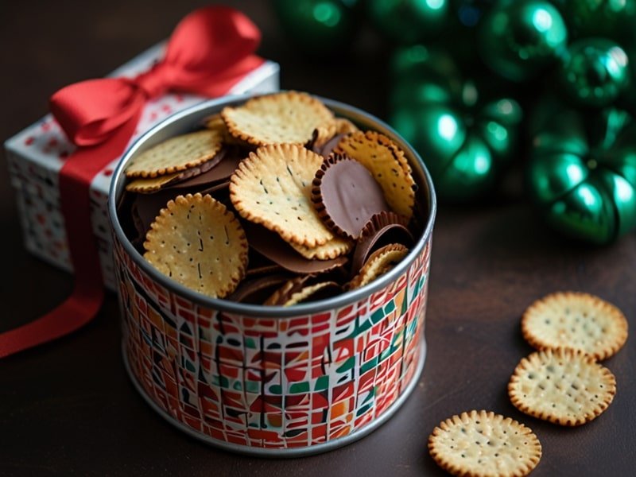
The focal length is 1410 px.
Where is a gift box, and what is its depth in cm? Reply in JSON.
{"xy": [55, 148], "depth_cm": 71.4}
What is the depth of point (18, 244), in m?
0.752
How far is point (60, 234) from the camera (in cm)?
72.7
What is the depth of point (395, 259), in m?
0.629
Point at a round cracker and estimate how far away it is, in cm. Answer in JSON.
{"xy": [277, 118], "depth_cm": 68.8}
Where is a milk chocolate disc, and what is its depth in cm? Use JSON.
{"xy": [285, 252], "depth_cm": 61.9}
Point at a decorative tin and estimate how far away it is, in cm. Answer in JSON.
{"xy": [274, 344], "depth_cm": 60.2}
